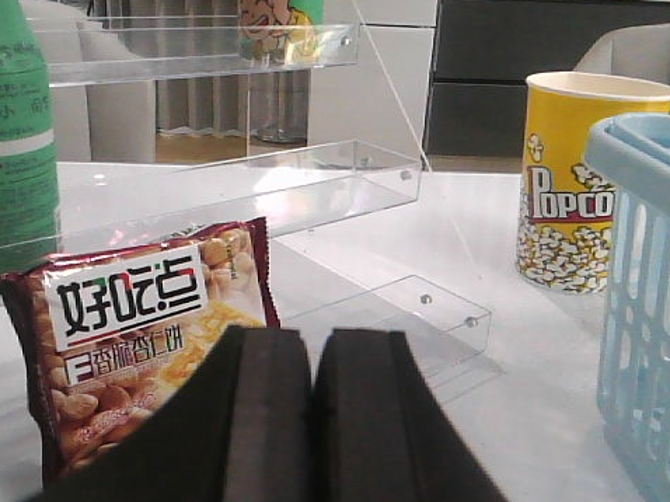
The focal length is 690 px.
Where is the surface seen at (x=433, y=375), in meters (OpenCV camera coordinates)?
(0.069, 0.086, 0.487)

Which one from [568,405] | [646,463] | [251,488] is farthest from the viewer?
[568,405]

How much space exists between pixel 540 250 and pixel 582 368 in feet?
0.450

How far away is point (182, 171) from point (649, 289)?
298 millimetres

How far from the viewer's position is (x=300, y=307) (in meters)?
0.566

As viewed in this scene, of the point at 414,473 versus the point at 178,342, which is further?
the point at 178,342

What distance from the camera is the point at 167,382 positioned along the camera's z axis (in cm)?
35.1

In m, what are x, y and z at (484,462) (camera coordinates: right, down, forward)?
(0.086, 0.122, 0.408)

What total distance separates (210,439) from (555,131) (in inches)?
21.18

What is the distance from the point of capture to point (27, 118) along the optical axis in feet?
1.069

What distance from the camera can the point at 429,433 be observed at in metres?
0.086

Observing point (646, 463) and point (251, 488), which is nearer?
point (251, 488)

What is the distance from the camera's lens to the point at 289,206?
0.451 metres

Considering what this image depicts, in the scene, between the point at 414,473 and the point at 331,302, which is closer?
the point at 414,473

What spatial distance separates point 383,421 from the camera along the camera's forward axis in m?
0.087

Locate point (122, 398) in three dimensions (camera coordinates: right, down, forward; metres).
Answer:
(-0.103, 0.072, 0.336)

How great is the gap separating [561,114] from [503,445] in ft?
0.904

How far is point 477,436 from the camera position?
1.406 feet

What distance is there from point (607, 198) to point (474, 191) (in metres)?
0.304

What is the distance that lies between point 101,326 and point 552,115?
400 mm

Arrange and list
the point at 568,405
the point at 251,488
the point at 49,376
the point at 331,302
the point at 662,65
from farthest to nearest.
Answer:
the point at 662,65, the point at 331,302, the point at 568,405, the point at 49,376, the point at 251,488

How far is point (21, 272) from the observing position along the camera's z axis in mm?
315

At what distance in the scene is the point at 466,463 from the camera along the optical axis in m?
0.082
